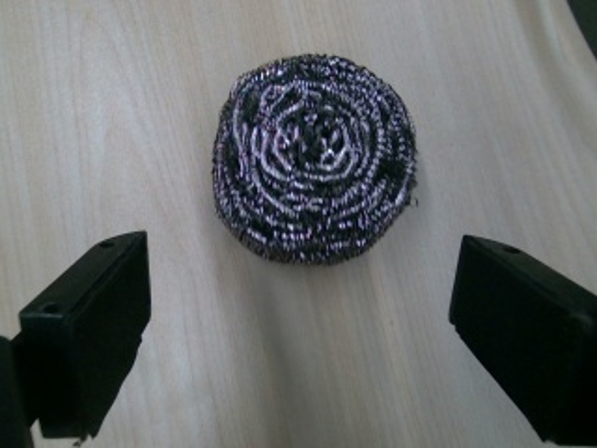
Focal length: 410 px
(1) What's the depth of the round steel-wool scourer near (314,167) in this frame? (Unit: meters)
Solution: 0.109 meters
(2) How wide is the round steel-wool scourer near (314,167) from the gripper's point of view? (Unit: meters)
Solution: 0.056 meters
